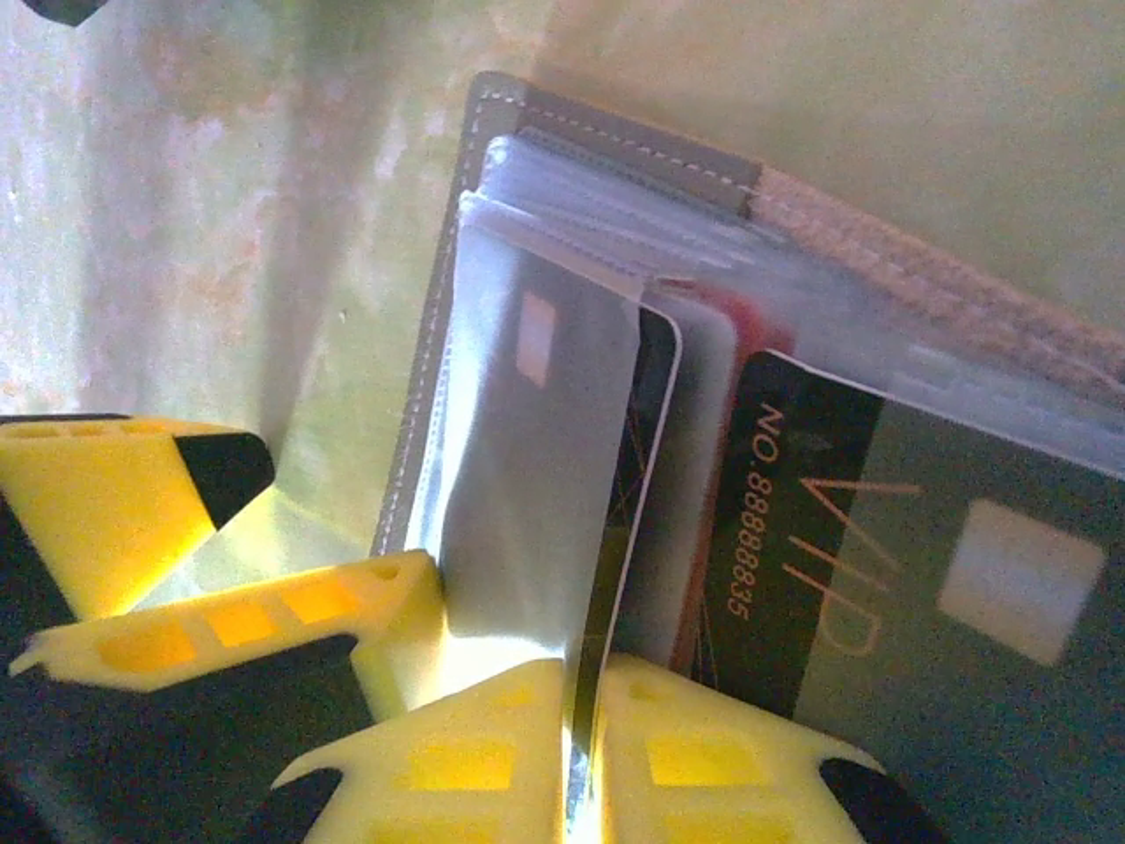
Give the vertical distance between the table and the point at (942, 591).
1.7 centimetres
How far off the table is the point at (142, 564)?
3.1 centimetres
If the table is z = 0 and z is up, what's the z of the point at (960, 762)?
1.7 centimetres
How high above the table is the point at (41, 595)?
5.2 centimetres
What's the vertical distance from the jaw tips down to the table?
2.2 centimetres
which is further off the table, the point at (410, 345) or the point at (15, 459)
the point at (15, 459)
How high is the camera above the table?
8.9 centimetres
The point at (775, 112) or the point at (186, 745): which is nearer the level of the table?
the point at (775, 112)
